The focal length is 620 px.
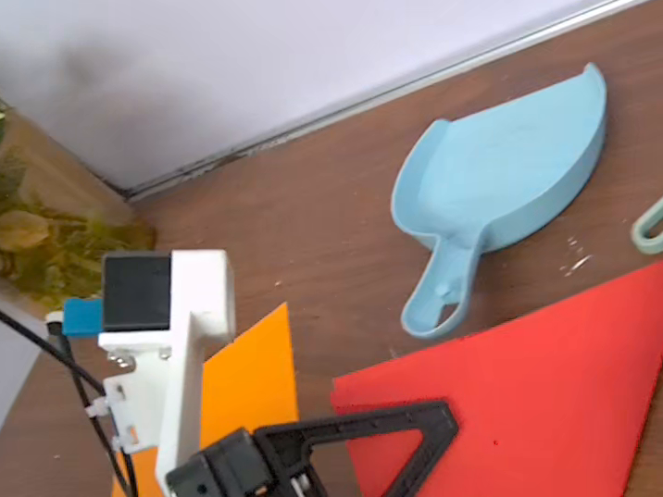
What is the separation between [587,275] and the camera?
0.326 meters

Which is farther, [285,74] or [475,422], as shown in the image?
[285,74]

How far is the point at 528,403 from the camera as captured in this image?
0.264 meters

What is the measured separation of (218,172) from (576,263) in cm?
48.4

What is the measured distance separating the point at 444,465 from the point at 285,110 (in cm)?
46.5

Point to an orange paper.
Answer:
(252, 375)

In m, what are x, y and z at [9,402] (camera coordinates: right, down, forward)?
(-0.379, 0.176, 0.774)

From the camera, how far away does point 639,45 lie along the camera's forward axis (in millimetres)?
406

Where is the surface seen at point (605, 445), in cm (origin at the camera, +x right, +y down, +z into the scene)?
(12.1, 8.0, 25.4)

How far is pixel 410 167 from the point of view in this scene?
0.469m

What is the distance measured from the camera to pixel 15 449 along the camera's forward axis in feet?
2.249

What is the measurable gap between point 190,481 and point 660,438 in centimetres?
19.6

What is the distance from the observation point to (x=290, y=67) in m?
0.612

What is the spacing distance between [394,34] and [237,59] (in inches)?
6.48

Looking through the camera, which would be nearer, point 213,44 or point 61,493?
point 61,493

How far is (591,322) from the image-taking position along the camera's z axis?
282 millimetres

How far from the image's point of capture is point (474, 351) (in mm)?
276

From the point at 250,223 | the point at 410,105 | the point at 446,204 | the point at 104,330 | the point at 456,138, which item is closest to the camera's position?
the point at 104,330
